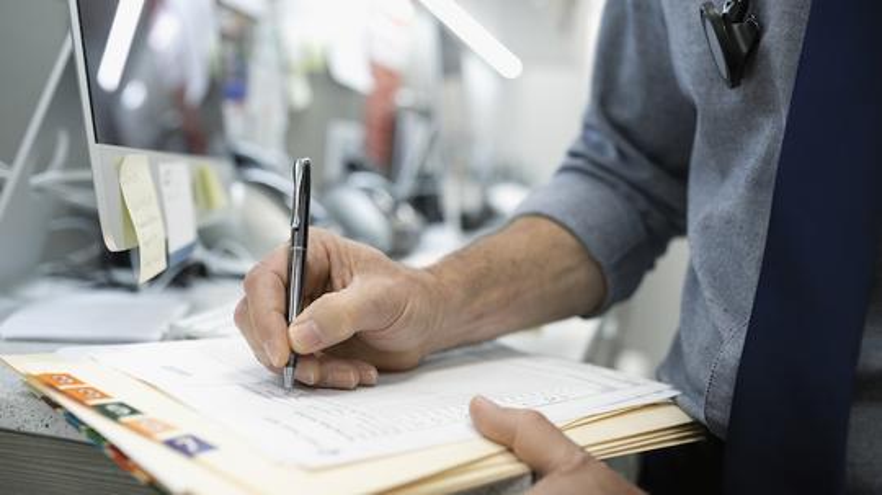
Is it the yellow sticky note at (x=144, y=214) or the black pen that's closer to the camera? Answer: The black pen is closer to the camera.
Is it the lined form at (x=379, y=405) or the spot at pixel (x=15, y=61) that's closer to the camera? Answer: The lined form at (x=379, y=405) is closer to the camera.
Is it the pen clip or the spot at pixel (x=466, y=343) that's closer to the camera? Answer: The pen clip is closer to the camera.
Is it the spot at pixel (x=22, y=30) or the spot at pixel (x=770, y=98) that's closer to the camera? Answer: The spot at pixel (x=770, y=98) is closer to the camera.
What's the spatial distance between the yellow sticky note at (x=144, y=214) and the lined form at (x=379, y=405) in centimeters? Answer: Somewhere around 23.2 cm.
